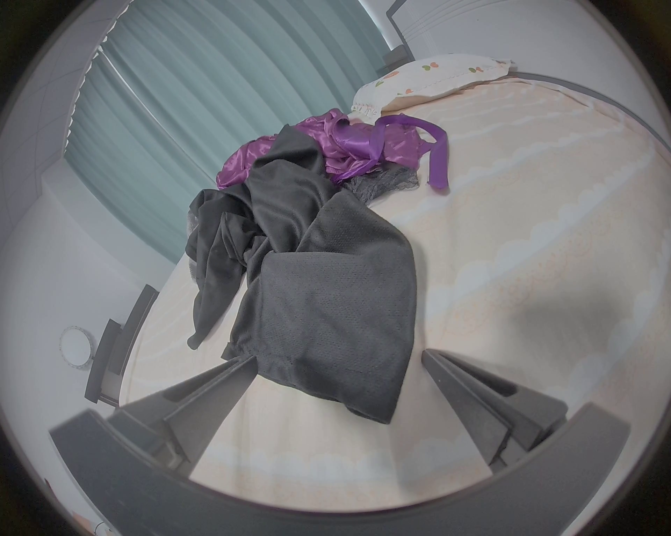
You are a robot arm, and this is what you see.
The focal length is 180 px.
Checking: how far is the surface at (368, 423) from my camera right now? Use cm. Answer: 7.1 cm
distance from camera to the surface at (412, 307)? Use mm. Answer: 90 mm
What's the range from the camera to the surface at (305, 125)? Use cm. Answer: 24.6 cm
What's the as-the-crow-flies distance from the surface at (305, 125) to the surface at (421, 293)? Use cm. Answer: 30.5 cm
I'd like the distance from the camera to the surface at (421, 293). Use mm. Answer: 98 mm
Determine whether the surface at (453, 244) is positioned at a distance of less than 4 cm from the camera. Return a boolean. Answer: false
